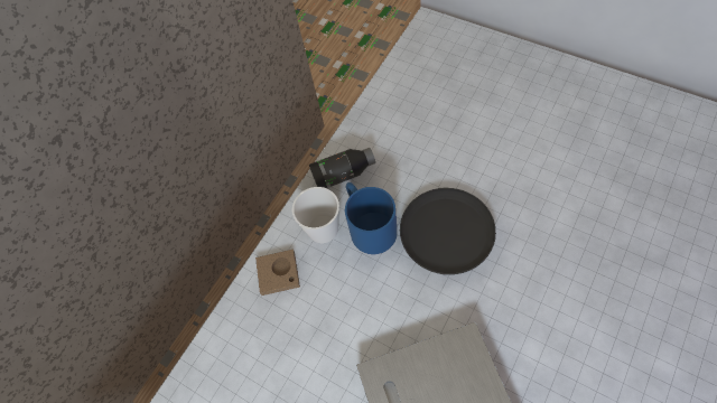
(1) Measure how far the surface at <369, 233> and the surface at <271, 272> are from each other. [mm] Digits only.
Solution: 178
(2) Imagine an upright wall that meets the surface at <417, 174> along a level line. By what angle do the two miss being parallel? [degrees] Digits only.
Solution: 90
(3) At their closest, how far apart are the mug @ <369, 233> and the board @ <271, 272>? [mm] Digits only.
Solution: 95
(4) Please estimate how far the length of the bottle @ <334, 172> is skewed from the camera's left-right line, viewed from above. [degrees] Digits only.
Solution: 21
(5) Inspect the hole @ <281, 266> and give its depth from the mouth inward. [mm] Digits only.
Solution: 12
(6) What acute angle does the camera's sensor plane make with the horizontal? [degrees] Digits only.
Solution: 28
